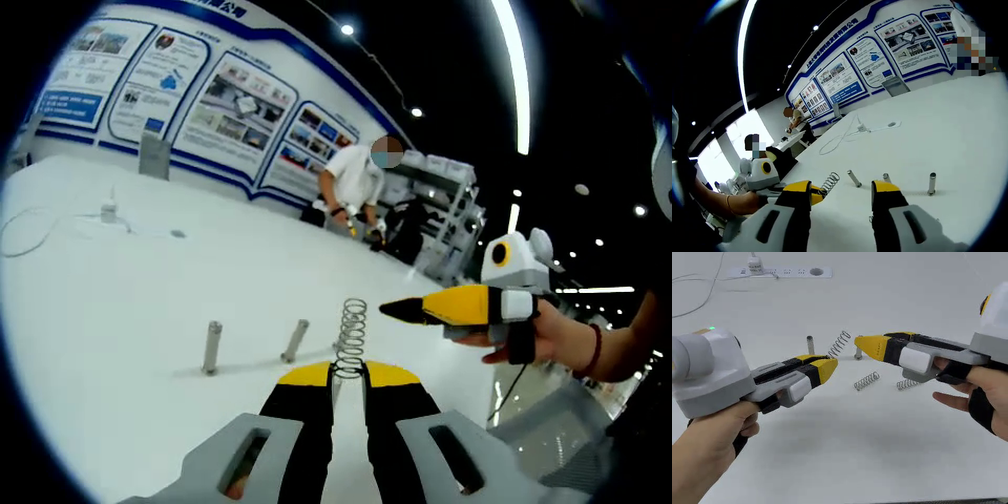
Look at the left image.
distance camera to pixel (292, 124) (cm):
202.4
pixel (155, 245) camera range (cm):
28.7
camera proximity pixel (210, 410) vs pixel (332, 242):
pixel (210, 410)
